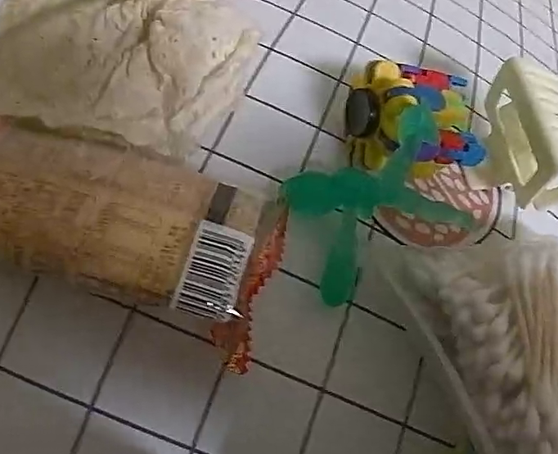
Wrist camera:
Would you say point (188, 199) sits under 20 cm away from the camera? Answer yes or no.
yes

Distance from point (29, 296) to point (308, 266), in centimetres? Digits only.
8

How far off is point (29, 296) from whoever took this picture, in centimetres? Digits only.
13

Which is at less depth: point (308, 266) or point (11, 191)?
point (11, 191)

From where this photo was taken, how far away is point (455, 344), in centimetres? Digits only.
14

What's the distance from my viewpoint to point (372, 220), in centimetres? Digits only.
17

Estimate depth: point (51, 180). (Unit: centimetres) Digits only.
12

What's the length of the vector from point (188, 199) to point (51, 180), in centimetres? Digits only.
4

